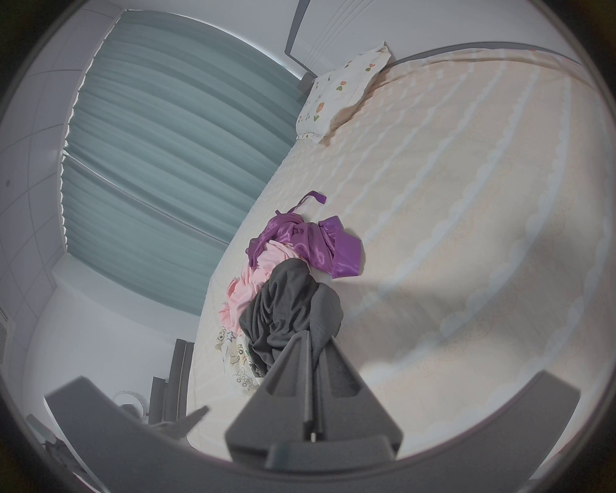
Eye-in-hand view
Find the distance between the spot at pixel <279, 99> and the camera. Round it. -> 1.10 m from the camera.
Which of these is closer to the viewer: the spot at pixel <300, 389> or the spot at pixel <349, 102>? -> Pretty sure it's the spot at pixel <300, 389>.
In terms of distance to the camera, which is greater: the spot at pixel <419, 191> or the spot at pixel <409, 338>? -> The spot at pixel <419, 191> is farther.
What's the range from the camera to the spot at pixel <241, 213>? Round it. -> Maybe 1.60 m.
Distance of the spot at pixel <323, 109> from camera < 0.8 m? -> yes
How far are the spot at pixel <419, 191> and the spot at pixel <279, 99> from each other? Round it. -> Looks like 1.53 m.
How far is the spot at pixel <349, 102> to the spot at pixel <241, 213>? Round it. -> The distance is about 1.43 m.
